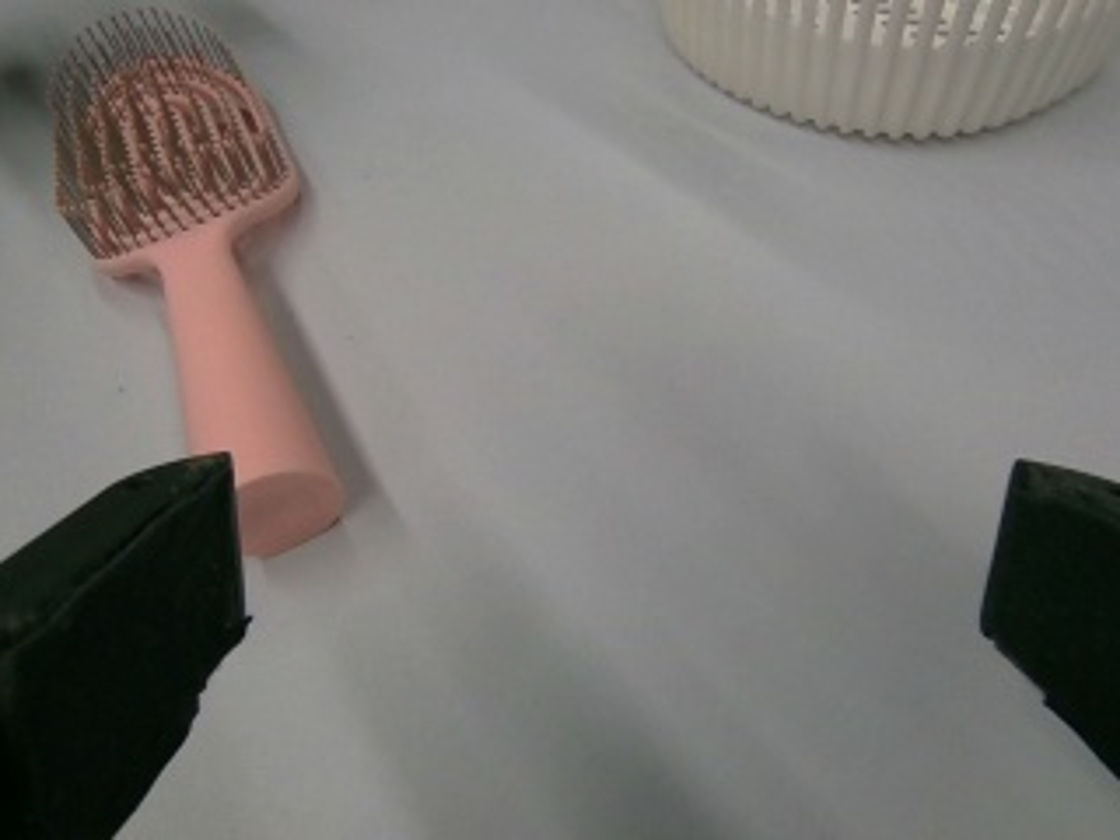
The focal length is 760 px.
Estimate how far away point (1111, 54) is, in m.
0.24
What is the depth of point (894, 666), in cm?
14.2
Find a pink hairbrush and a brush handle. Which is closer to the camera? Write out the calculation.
Pink hairbrush: pixel (176, 173), depth ≈ 25.1 cm
Brush handle: pixel (250, 421), depth ≈ 16.7 cm
Depths: 16.7 < 25.1
Closer to the camera: brush handle
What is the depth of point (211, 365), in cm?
18.2
